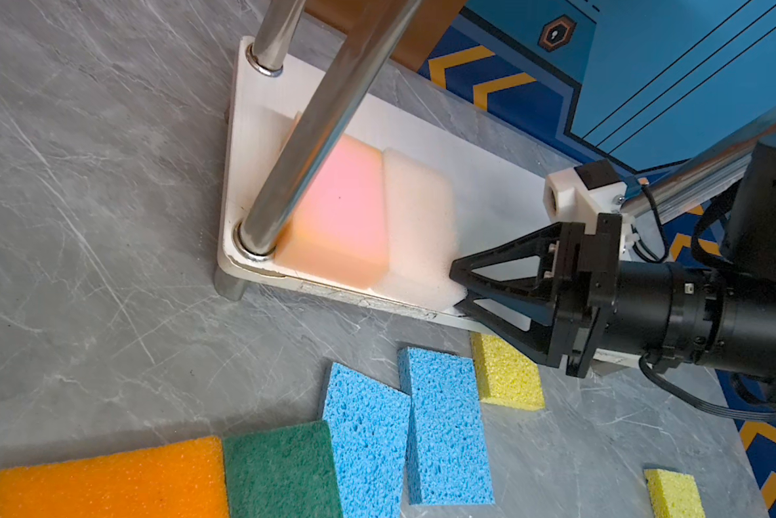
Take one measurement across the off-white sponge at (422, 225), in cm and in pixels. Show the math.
True span ≈ 11.2 cm
Edge pixels: (417, 305), (426, 166)
Span in pixels = √((426 - 417)² + (305 - 166)²) = 139 px
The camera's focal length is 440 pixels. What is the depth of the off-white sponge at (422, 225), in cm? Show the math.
Depth = focal length × true span / span in pixels = 440 × 11.2 / 139 = 35.5 cm
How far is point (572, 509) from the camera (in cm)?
43.4
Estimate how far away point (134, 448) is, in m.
0.268
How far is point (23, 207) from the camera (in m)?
0.287
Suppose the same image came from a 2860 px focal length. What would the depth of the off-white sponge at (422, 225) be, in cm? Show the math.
Depth = focal length × true span / span in pixels = 2860 × 11.2 / 139 = 230.4 cm
